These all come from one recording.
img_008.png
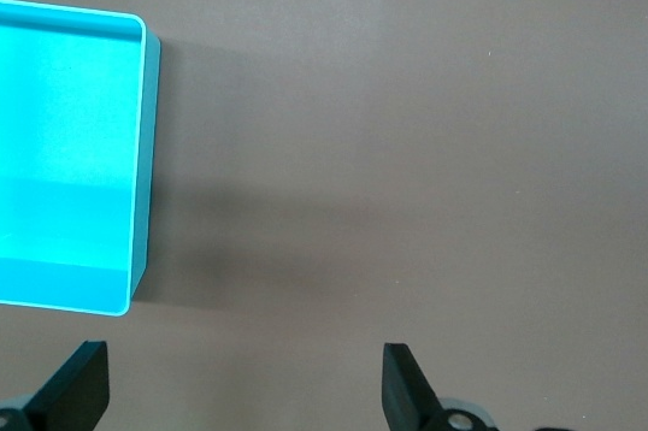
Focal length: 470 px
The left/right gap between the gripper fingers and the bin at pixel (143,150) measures 13.4 cm to the left.
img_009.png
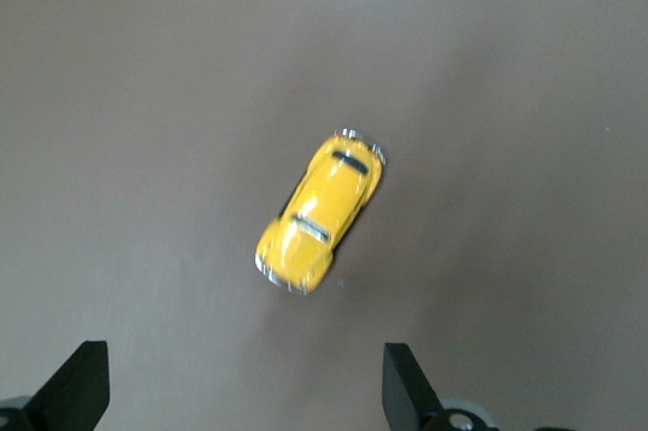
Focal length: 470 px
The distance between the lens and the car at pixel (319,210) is 29.0 cm.
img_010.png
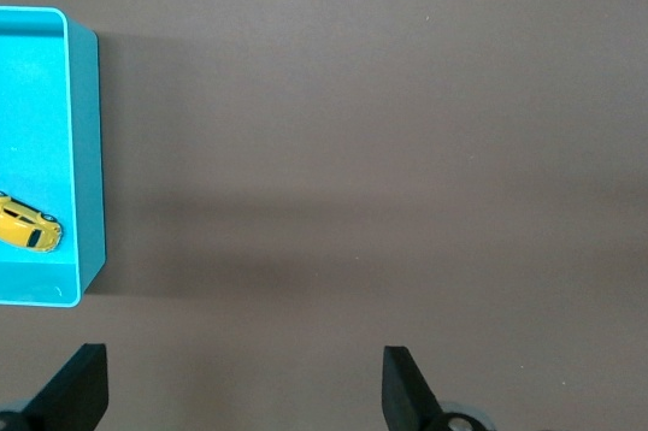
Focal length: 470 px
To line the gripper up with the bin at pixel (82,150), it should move 20.5 cm to the left and 6.2 cm up.
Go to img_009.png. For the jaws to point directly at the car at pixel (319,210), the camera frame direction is up.
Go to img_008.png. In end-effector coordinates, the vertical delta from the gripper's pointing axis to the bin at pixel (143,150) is 6.2 cm up.
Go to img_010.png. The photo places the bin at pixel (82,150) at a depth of 51.3 cm.
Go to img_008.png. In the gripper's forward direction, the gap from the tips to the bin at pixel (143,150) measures 34.7 cm.
